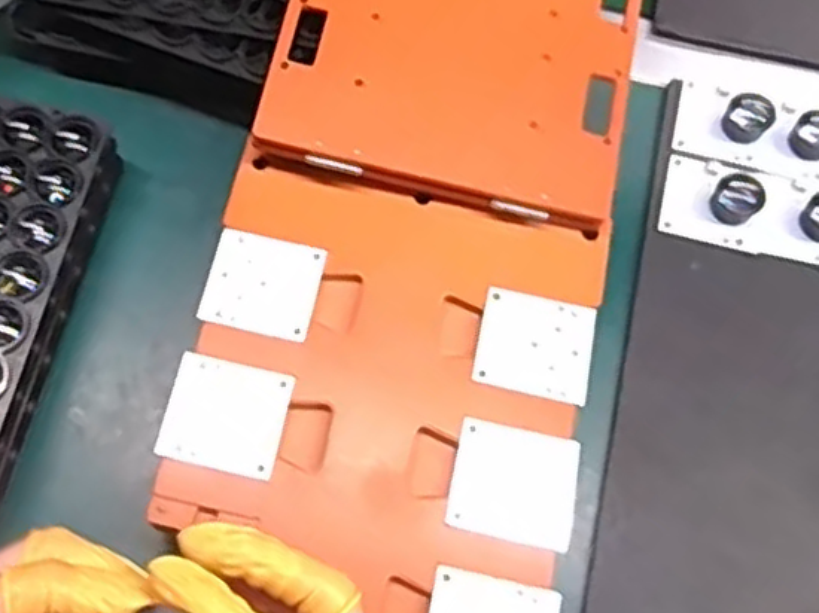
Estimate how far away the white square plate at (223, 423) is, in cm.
37.8
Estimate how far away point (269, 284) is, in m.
0.399
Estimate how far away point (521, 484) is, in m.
0.365
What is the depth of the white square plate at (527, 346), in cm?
39.1
